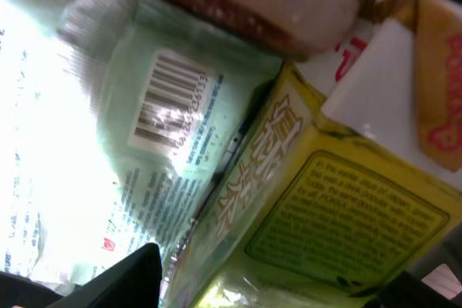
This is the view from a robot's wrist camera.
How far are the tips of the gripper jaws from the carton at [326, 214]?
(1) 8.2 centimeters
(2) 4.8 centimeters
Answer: 2
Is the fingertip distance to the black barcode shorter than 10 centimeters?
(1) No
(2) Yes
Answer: 2
